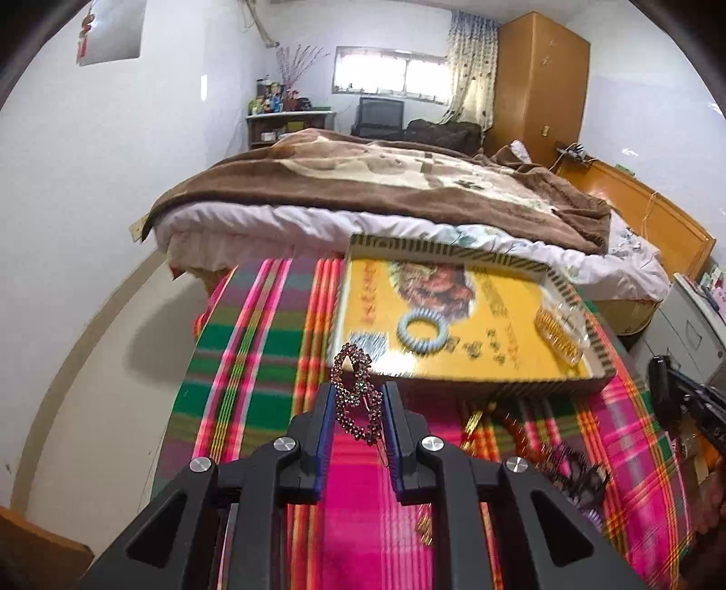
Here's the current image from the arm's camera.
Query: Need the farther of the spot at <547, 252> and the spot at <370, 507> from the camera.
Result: The spot at <547, 252>.
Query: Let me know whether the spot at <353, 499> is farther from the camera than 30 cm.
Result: No.
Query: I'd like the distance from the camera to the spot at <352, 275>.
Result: 35.6 cm.
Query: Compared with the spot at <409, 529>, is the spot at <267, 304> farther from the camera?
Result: Yes.
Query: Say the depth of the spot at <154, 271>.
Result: 119.0 cm.
